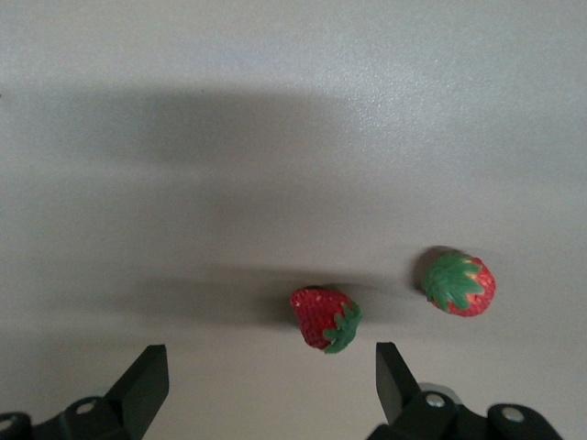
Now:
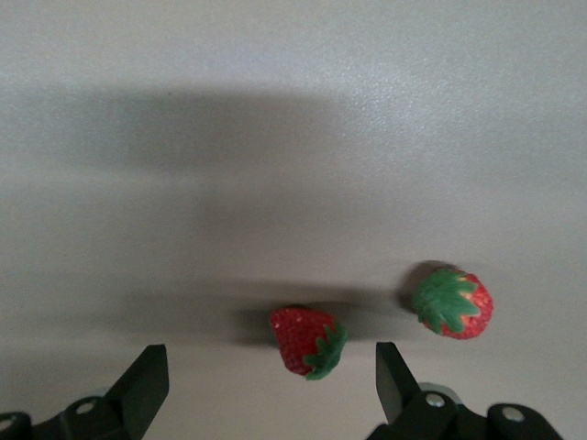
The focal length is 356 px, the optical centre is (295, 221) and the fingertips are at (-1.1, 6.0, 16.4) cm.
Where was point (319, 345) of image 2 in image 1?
[338, 320]
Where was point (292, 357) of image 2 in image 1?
[312, 331]
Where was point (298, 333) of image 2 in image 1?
[318, 310]
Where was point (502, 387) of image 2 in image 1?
[503, 368]
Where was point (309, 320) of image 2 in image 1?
[328, 299]
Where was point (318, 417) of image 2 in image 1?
[332, 390]
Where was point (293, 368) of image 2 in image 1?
[312, 343]
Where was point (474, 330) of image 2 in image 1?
[479, 307]
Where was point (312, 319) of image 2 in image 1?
[330, 298]
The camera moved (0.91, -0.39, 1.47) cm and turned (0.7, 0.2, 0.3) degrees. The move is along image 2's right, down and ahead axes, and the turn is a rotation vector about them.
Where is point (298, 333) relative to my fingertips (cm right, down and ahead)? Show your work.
In image 1: (318, 310)
Lens distortion: small
Without the rotation = (318, 310) rotated by (-0.7, -0.2, -0.3) degrees = (317, 314)
Shift in x = 317 − 298 = 19 px
Pixels from centre = 317 − 295 = 22 px
Depth = (focal length × move right − pixels from centre × move ahead) ÷ shift = (356 × 0.91 − 22 × 1.47) ÷ 19 = (323.96 − 32.34) ÷ 19 = 291.62 ÷ 19 = 15.3 cm
Right of the camera = (x − centre x) × depth ÷ focal length = (298 − 295) × 15.3 ÷ 356 = 0.1 cm
Down from the camera = (y − centre y) × depth ÷ focal length = (333 − 221) × 15.3 ÷ 356 = 4.8 cm
Offset = (right, down, depth) − fingertips = (0.1, 4.8, 15.3) − (-1.1, 6.0, 16.4) = (1.2, -1.2, -1.1) cm
Would closing now pinch that exact spot? maybe
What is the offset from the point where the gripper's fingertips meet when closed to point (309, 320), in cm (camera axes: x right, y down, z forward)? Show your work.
In image 1: (328, 299)
Lens distortion: small
Without the rotation = (328, 299) rotated by (-0.7, -0.2, -0.3) degrees = (327, 303)
Shift in x = 327 − 309 = 18 px
Pixels from centre = 327 − 295 = 32 px
Depth = (focal length × move right − pixels from centre × move ahead) ÷ shift = (356 × 0.91 − 32 × 1.47) ÷ 18 = (323.96 − 47.04) ÷ 18 = 276.92 ÷ 18 = 15.4 cm
Right of the camera = (x − centre x) × depth ÷ focal length = (309 − 295) × 15.4 ÷ 356 = 0.6 cm
Down from the camera = (y − centre y) × depth ÷ focal length = (320 − 221) × 15.4 ÷ 356 = 4.3 cm
Offset = (right, down, depth) − fingertips = (0.6, 4.3, 15.4) − (-1.1, 6.0, 16.4) = (1.7, -1.7, -1.0) cm
Would closing now pinch that exact spot? maybe
